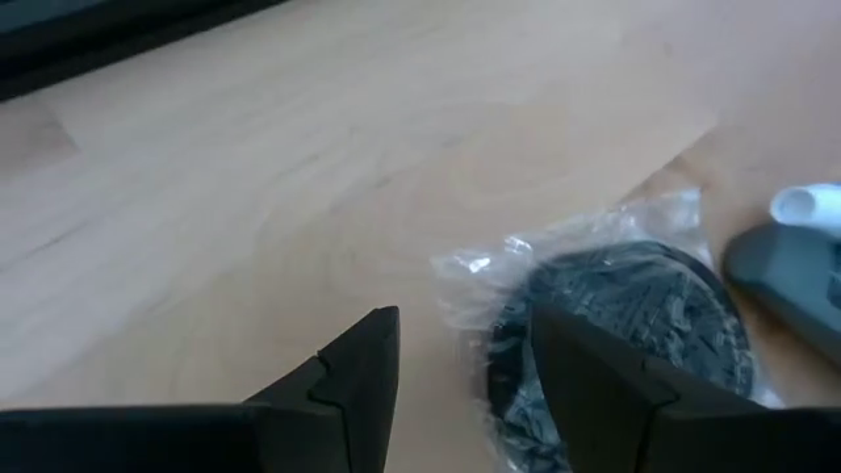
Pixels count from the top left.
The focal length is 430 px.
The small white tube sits 13.7 centimeters from the gripper's fingertips.
